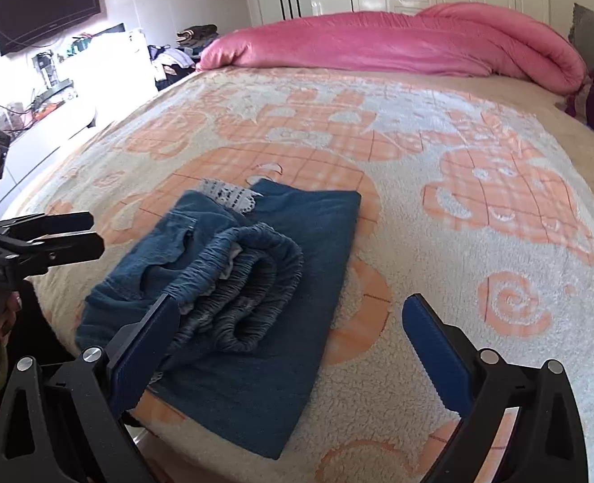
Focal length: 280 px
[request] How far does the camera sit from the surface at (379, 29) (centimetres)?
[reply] 64.8 centimetres.
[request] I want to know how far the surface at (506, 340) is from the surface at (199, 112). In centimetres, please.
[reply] 65.8 centimetres.
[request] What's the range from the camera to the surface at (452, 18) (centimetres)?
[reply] 70.3 centimetres.
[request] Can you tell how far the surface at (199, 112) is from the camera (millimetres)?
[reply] 549 millimetres.
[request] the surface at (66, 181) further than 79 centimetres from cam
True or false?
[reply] False.
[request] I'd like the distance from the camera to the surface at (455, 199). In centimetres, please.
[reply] 26.4 centimetres.
